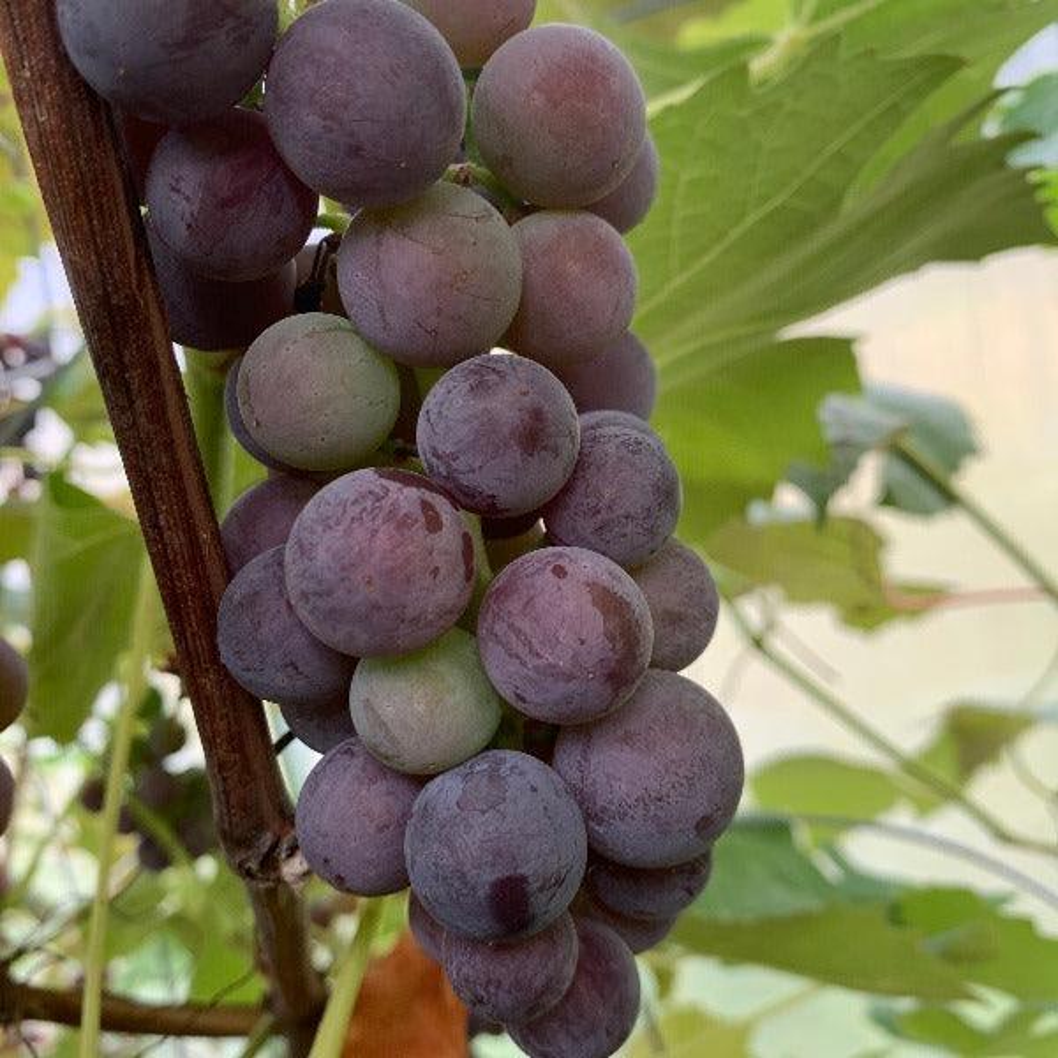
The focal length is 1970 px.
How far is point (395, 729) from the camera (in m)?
0.21
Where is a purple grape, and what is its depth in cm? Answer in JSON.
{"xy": [655, 773], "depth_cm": 21.2}
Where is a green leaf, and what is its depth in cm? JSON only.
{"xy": [831, 951], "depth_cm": 35.4}
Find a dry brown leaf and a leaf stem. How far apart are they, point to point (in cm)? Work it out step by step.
Dry brown leaf: at (406, 1009), depth ≈ 26.2 cm
Leaf stem: at (113, 810), depth ≈ 26.6 cm
Difference in the image plane ≈ 4.8 cm
Depth difference = 26.6 - 26.2 = 0.4 cm
Distance = √(difference in the image plane² + depth difference²) = √(4.8² + 0.4²) = 4.8 cm
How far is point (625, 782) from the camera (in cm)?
21.2
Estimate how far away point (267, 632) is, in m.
0.21
